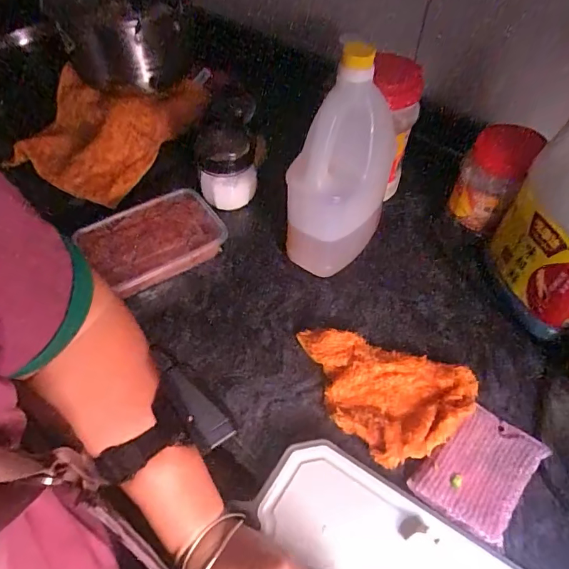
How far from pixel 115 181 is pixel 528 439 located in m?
0.60

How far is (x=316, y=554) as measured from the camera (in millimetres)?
352

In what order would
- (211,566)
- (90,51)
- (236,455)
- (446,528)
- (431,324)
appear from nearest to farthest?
(211,566)
(446,528)
(236,455)
(431,324)
(90,51)

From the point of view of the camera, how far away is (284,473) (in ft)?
1.28

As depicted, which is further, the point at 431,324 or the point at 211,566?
the point at 431,324

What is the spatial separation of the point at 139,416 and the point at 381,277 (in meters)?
0.34

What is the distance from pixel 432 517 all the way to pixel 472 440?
0.270 feet

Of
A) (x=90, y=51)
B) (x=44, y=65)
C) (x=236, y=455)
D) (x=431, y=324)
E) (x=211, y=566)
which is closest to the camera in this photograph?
(x=211, y=566)

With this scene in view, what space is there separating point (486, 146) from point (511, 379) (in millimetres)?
264

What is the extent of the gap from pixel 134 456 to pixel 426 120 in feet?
1.66

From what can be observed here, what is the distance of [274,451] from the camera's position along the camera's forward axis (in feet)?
1.38

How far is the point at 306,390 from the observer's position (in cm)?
45.2

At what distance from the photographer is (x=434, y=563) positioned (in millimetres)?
341

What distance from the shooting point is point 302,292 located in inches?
20.84

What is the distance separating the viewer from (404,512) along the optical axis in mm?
371

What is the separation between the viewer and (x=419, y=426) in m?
0.41

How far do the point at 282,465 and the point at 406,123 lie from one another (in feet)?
1.33

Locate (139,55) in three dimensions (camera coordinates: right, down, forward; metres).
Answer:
(-0.196, -0.309, 0.584)

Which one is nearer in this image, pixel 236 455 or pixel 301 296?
pixel 236 455

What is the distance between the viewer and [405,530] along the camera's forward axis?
1.185ft

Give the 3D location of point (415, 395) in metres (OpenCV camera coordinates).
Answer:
(0.132, 0.112, 0.435)

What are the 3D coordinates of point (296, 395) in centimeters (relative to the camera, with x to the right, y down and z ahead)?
(1.3, 11.5, 45.0)

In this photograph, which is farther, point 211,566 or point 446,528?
point 446,528
